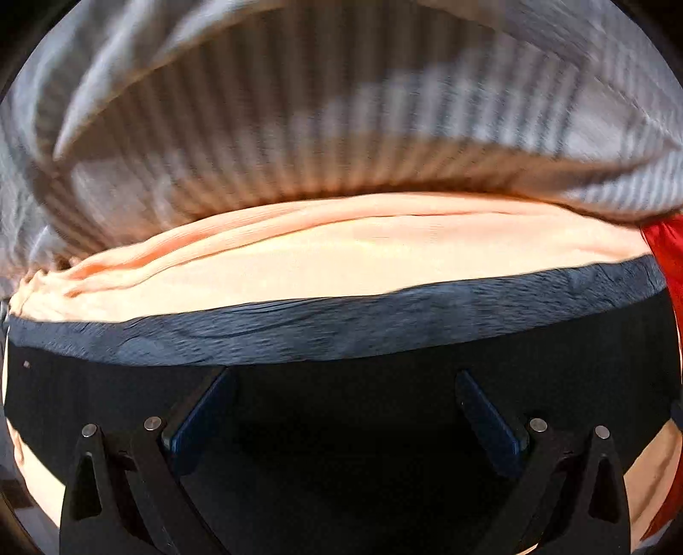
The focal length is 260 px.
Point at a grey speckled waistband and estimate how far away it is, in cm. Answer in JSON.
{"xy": [447, 313], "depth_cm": 11.9}
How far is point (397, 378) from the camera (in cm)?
11.3
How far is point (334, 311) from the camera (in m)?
0.12
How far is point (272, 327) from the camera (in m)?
0.12
